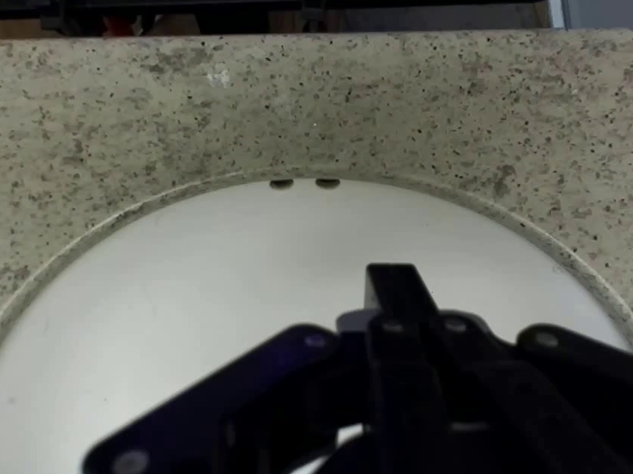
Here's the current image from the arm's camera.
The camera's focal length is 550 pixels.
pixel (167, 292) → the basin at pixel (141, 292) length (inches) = 0.6
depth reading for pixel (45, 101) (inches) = 13.6
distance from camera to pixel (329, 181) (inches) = 13.8
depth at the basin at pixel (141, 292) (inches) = 13.2
